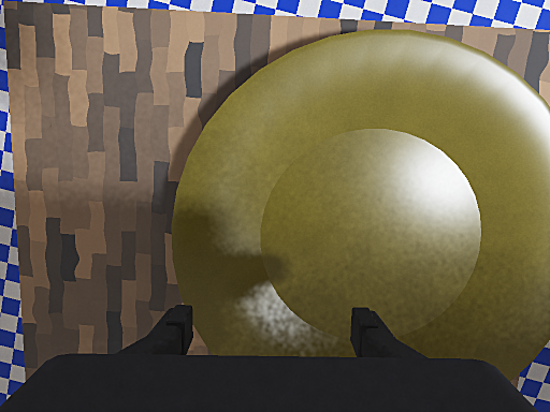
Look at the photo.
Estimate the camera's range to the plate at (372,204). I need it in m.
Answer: 0.209
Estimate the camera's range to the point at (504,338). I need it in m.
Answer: 0.209
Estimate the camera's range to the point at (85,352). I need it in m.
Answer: 0.235
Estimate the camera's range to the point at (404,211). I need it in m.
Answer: 0.209
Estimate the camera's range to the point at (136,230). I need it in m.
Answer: 0.220
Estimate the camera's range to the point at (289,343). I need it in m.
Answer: 0.219
